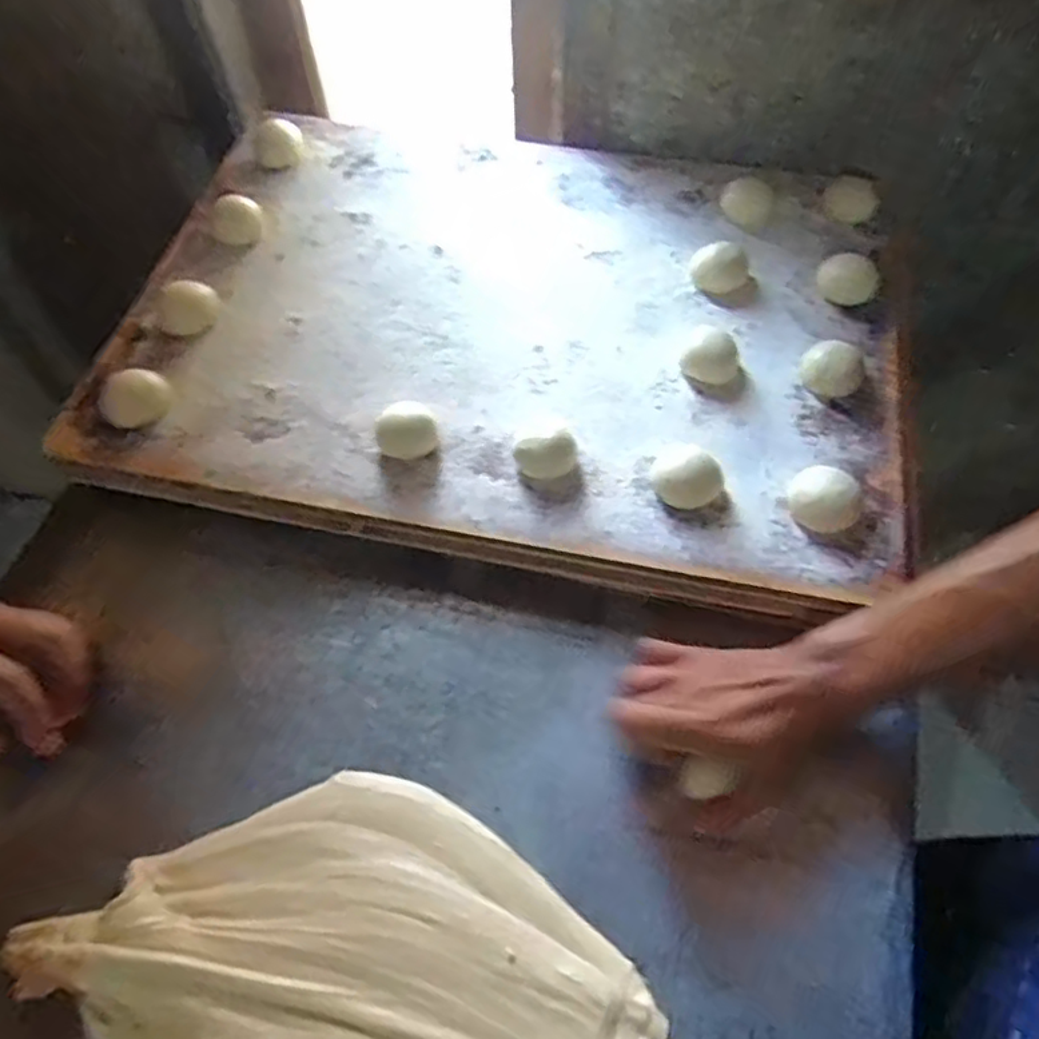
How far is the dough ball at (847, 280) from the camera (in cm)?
59.0
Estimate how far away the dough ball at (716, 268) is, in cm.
59.3
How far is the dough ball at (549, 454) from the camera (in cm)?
51.3
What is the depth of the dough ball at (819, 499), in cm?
48.9
